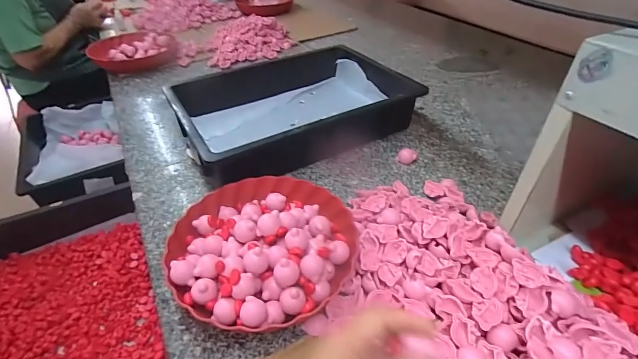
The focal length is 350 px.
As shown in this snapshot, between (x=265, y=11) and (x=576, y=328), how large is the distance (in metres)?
1.301

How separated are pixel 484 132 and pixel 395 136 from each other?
17.9 centimetres

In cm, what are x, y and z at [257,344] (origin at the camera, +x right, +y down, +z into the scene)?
(-6.9, 18.6, 38.9)

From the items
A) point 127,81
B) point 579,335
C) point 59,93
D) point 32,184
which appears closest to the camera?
point 579,335

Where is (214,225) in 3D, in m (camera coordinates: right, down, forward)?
(-0.146, 0.064, 0.481)

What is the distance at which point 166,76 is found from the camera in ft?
3.102

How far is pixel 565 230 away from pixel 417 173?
0.226m

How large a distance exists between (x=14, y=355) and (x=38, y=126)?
2.407 feet

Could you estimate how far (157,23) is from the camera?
3.940 feet

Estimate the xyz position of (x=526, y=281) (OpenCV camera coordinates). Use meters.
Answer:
(0.218, 0.108, 0.371)

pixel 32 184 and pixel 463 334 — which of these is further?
pixel 32 184

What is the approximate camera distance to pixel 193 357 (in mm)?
378

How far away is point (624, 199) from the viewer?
1.659ft

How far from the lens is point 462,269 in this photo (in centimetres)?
43.4

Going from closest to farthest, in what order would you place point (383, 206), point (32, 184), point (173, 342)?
1. point (173, 342)
2. point (383, 206)
3. point (32, 184)

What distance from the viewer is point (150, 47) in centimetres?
99.8

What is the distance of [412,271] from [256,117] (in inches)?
19.09

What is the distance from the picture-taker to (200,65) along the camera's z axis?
0.975 metres

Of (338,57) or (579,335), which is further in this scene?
(338,57)

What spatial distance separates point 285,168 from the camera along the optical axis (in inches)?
24.28

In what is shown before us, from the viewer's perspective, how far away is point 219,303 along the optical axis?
37.6 centimetres

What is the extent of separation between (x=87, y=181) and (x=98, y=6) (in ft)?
2.239

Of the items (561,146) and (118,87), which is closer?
(561,146)
